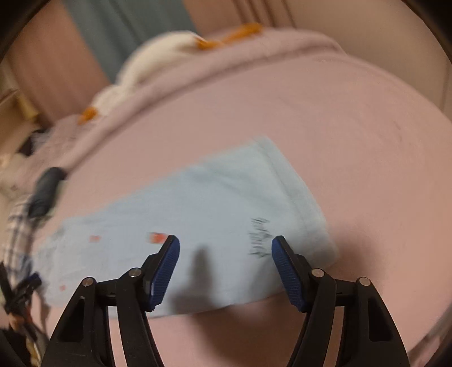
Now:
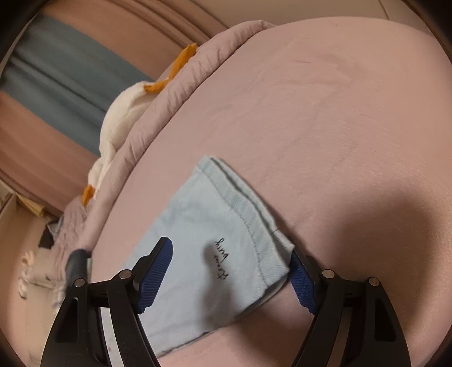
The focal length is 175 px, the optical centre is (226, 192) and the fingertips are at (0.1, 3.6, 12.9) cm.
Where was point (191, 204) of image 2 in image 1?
[239, 175]
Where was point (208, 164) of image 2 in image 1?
[272, 149]
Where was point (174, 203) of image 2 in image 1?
[213, 165]
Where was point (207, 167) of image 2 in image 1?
[270, 151]
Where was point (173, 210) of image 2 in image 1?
[209, 171]
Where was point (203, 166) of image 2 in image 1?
[265, 146]
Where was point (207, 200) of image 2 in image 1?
[261, 178]
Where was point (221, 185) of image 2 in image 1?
[283, 171]
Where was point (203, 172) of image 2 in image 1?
[263, 151]
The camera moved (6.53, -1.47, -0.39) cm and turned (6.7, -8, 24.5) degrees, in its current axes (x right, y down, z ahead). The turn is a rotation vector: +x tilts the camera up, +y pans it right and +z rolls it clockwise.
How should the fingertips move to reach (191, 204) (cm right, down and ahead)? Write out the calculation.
Match in image 1: (239, 175)
Lens distortion: small
With the camera's turn undone = (239, 175) rotated by (-6.7, 8, -24.5) degrees = (259, 186)
Shift in x = 259 - 191 = 68 px
Pixels from centre = 259 - 226 = 33 px
Depth = (focal length * move right - pixels from centre * move ahead) / shift = (175 * 6.53 - 33 * (-0.39)) / 68 = (1142.75 - (-12.87)) / 68 = 1155.62 / 68 = 17.0 cm
Right of the camera = (x - centre x) * depth / focal length = (191 - 226) * 17.0 / 175 = -3.4 cm
Down from the camera = (y - centre y) * depth / focal length = (204 - 192) * 17.0 / 175 = 1.2 cm
From the fingertips = (right, down, depth) - fingertips = (-3.4, 1.2, 17.0) - (0.1, 3.6, 12.9) = (-3.5, -2.4, 4.1) cm
Between the fingers? no
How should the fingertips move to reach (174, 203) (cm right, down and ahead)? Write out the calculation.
Match in image 1: (213, 165)
Lens distortion: small
With the camera's turn undone = (213, 165) rotated by (-6.7, 8, -24.5) degrees = (231, 188)
Shift in x = 231 - 174 = 57 px
Pixels from centre = 231 - 226 = 5 px
Depth = (focal length * move right - pixels from centre * move ahead) / shift = (175 * 6.53 - 5 * (-0.39)) / 57 = (1142.75 - (-1.95)) / 57 = 1144.7 / 57 = 20.1 cm
Right of the camera ≈ -6.3 cm
Down from the camera ≈ 1.4 cm
From the fingertips = (right, down, depth) - fingertips = (-6.3, 1.4, 20.1) - (0.1, 3.6, 12.9) = (-6.4, -2.2, 7.2) cm
Between the fingers? no
